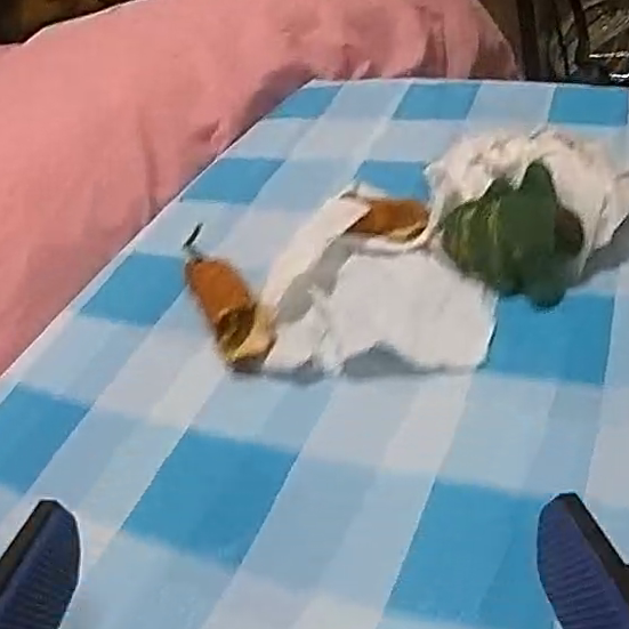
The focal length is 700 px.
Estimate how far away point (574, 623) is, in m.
0.097
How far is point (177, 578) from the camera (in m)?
0.240
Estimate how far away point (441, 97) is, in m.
0.488
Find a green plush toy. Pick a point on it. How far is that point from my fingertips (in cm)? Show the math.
Where the fingertips would meet: pixel (314, 522), depth: about 12.9 cm
Green plush toy: pixel (514, 239), depth: about 30.7 cm
Forward = object depth - fingertip depth = 30.7 - 12.9 = 17.8 cm
Right of the fingertips: about 9.1 cm
Down from the fingertips: about -7.7 cm
Straight-line distance = sqrt(forward^2 + right^2 + down^2) = sqrt(17.8^2 + 9.1^2 + (-7.7)^2) = 21.4 cm
